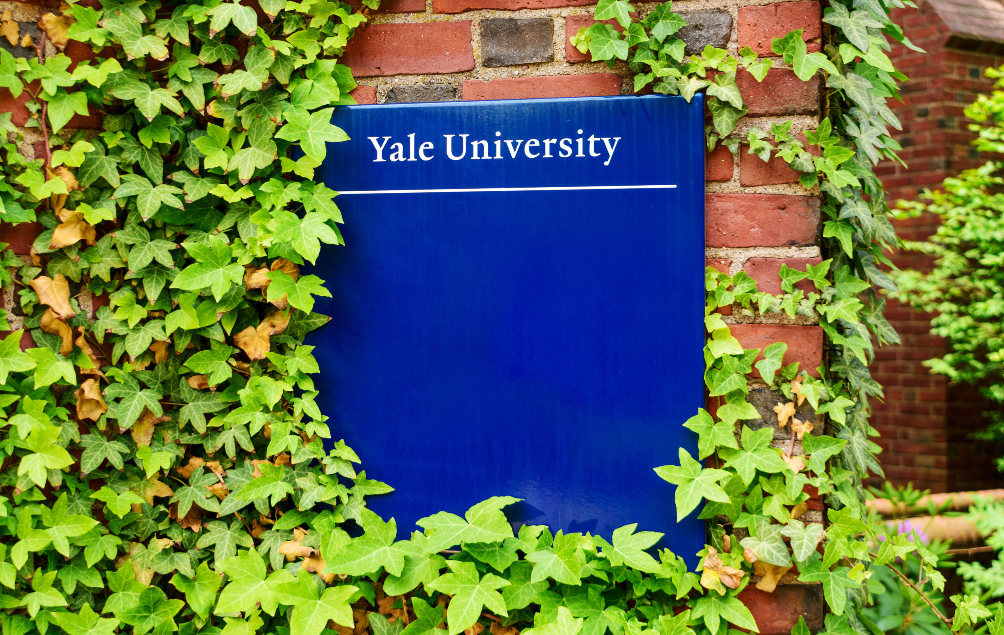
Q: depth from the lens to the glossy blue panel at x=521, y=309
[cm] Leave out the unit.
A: 94.9
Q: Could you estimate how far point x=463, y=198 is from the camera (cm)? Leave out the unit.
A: 95.5
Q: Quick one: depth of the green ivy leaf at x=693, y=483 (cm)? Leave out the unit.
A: 89.8
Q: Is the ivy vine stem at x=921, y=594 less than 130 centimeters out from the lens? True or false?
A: True
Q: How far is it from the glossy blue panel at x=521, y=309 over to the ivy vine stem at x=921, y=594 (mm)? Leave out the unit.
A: 615
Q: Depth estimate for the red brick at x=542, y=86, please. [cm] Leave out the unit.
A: 96.0
